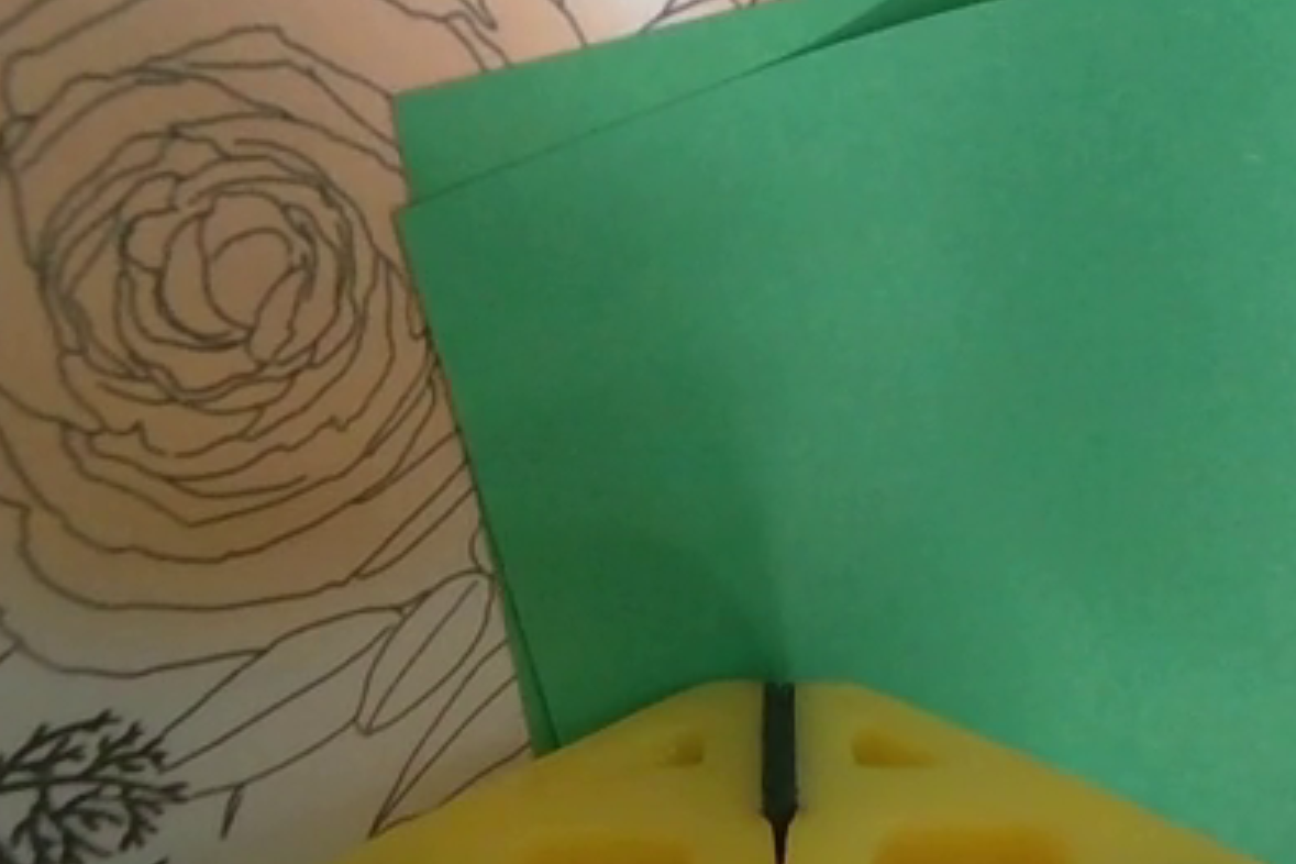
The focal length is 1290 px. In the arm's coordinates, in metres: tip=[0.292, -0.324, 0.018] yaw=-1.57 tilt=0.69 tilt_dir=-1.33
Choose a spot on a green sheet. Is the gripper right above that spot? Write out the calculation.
Green sheet: pixel (1030, 338)
Going straight down, the gripper lands at: (754, 727)
Gap right in the image ≈ 0.018 m
Gap up in the image ≈ 0.029 m
Image right, in the arm's axes = (cos(yaw), sin(yaw)) = (cos(-1.57), sin(-1.57)) = (0.001, -1.000)
Image up, in the arm's axes = (-sin(yaw), cos(yaw)) = (1.000, 0.001)
Move = gap right * image right + gap up * image up = 0.018 * (0.001, -1.000) + 0.029 * (1.000, 0.001) = (0.029, -0.018) m
New position = tip + move = (0.292, -0.324) + (0.029, -0.018) = (0.321, -0.342) m
Length of the move = sqrt(0.029^2 + (-0.018)^2) = 0.034 m
Lined up (within 0.02 m)? 0.034 >= 0.02, so no
